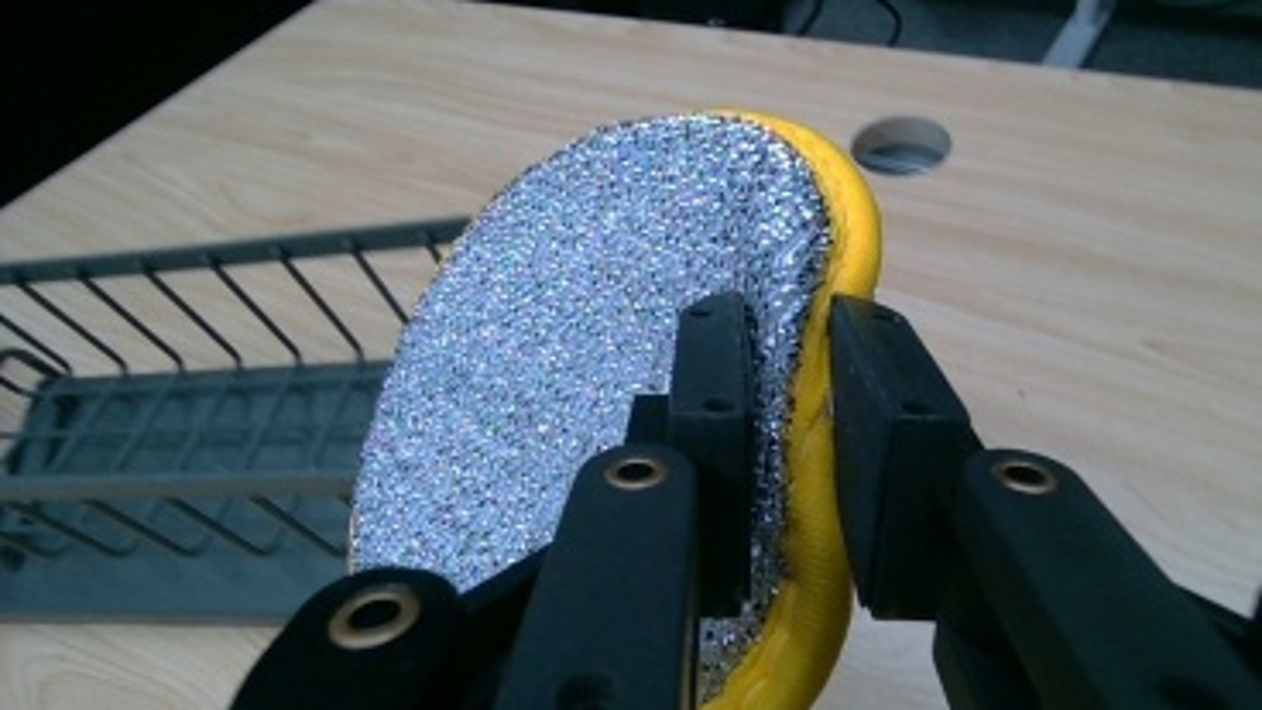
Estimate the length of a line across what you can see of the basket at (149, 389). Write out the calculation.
True size: about 13.1 cm
Edge pixels: (233, 245), (233, 619)
Size in the image = 619 - 245 = 374 px
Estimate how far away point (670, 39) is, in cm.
49.0
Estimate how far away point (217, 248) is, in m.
0.243
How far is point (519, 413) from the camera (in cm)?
12.4
